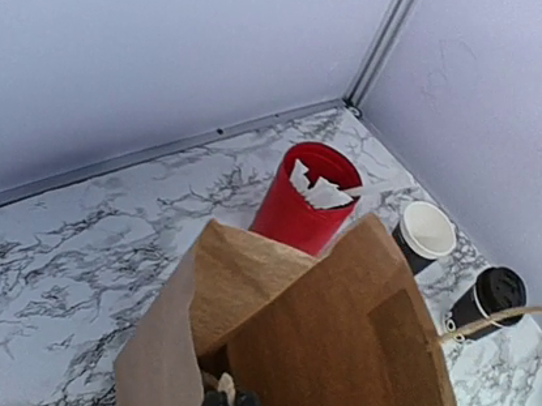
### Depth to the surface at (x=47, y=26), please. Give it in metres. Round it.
0.41 m

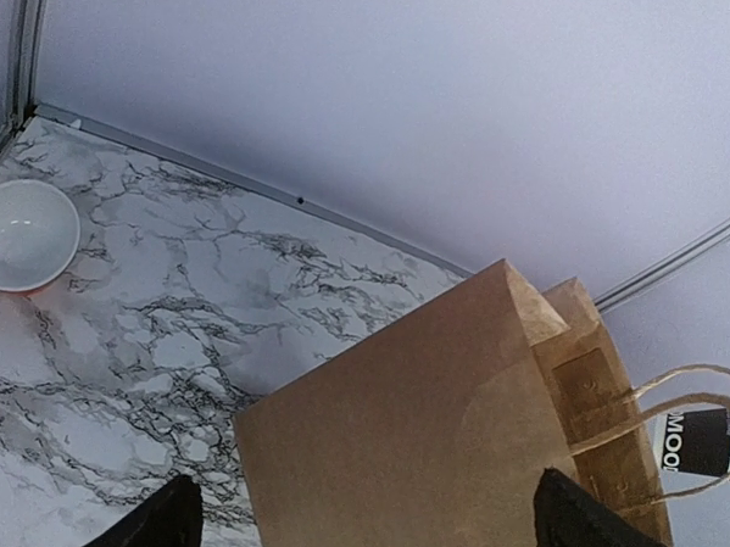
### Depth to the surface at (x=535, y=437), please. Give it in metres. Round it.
0.15 m

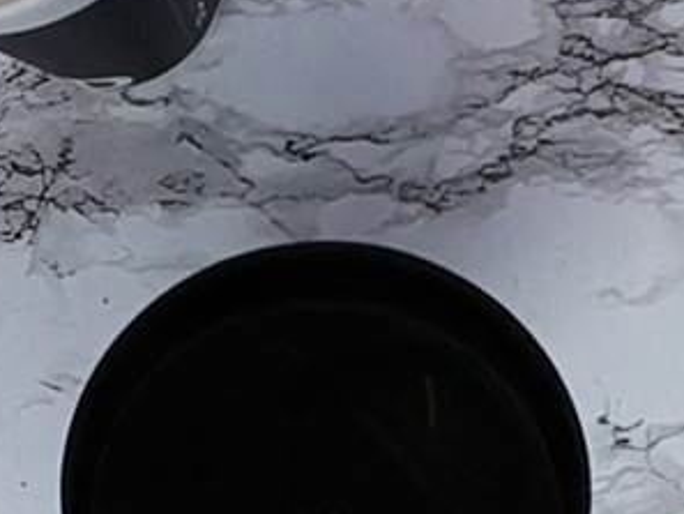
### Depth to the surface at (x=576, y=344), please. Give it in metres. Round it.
0.24 m

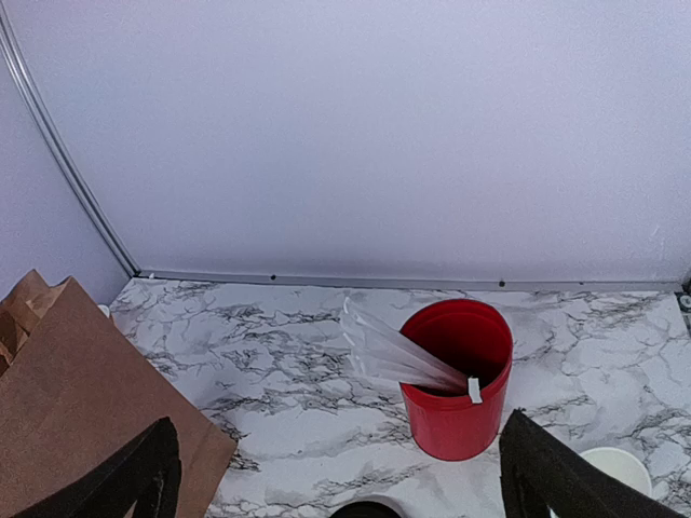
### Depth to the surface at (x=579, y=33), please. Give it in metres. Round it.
0.29 m

